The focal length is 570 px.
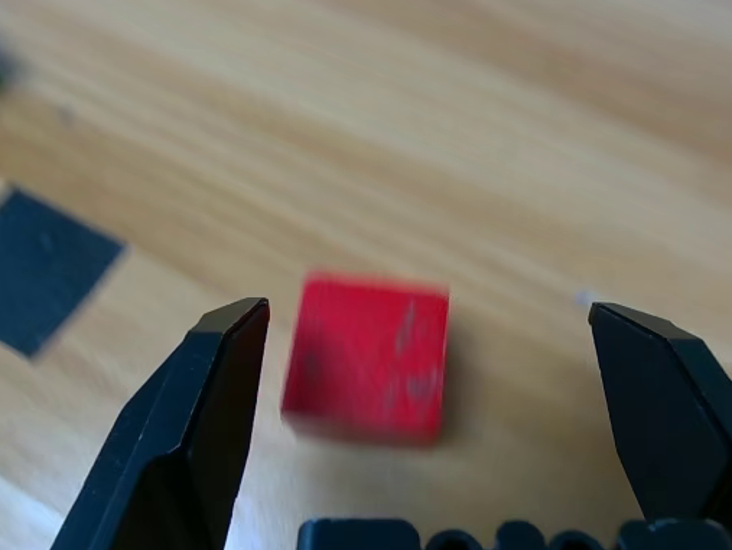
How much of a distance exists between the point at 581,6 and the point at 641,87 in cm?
5.1

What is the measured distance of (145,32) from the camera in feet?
0.813

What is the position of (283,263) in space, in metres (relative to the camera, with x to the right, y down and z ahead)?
(-0.028, -0.004, 0.197)

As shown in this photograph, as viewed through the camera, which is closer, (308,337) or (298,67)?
(308,337)

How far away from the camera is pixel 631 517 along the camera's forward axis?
0.157 meters

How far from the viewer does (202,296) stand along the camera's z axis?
0.192m

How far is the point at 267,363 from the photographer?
181mm

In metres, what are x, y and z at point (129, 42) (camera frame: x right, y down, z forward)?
(-0.100, -0.099, 0.245)

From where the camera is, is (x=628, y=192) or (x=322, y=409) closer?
(x=322, y=409)

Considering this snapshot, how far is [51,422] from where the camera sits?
0.570 ft

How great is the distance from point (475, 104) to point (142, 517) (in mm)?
197

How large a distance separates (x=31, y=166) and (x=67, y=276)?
52 millimetres

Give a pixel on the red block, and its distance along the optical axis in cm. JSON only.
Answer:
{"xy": [367, 357], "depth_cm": 14.0}

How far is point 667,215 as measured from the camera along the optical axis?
0.664ft

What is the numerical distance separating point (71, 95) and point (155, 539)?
8.25 inches

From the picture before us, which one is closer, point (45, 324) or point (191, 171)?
point (45, 324)

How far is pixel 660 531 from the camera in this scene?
60 mm

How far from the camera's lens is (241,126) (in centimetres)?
22.4
